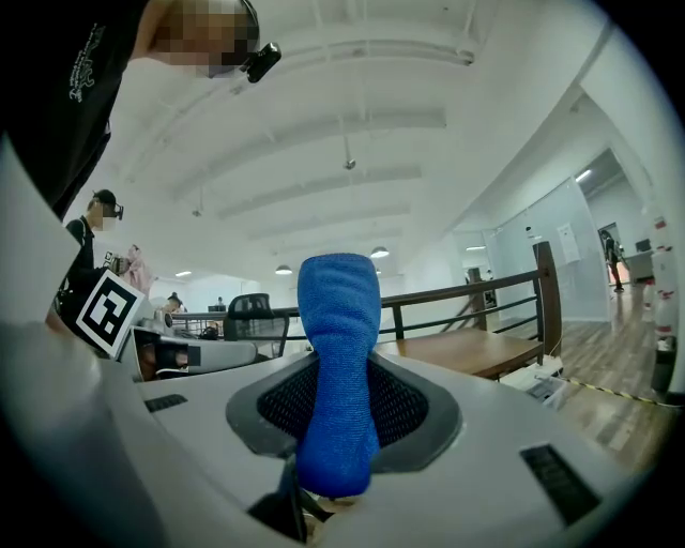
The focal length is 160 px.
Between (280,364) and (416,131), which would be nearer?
(280,364)

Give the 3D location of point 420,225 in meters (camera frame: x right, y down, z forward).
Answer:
(2.114, -1.320, 4.127)

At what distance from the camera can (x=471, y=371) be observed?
385mm

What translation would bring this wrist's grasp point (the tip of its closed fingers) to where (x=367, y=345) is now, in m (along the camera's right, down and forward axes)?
(0.023, -0.006, -0.006)

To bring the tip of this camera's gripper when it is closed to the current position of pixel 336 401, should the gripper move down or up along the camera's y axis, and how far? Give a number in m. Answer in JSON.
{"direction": "down", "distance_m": 0.031}

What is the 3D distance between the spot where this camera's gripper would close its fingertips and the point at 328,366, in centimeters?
1.4

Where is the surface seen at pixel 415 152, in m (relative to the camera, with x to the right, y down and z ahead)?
(1.428, -2.387, 2.604)

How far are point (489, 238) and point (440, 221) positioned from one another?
6.029 feet

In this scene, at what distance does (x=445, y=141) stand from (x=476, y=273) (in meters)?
2.250

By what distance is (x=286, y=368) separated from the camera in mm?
80

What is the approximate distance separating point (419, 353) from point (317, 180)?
3641mm

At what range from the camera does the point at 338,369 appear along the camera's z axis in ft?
0.307

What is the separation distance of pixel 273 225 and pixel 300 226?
0.811m

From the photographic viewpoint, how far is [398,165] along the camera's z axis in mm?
2961

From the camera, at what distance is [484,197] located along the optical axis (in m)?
1.689

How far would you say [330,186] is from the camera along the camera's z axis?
342.6 cm

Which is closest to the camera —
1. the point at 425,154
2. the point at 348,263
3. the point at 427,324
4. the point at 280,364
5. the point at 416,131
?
the point at 280,364

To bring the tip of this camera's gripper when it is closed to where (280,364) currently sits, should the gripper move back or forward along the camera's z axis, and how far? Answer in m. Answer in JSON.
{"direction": "back", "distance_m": 0.023}

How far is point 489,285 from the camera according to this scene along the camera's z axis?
3.184 ft

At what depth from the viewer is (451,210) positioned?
2.475 metres

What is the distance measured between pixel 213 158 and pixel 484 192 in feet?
13.866

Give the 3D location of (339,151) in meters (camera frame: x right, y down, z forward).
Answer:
(-0.069, -2.239, 2.562)

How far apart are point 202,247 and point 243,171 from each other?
334.5cm

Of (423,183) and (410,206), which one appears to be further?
(410,206)

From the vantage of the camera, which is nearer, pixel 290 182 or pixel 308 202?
pixel 290 182

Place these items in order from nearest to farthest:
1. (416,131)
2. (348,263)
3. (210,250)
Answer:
(348,263) → (416,131) → (210,250)

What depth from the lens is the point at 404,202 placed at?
4197 mm
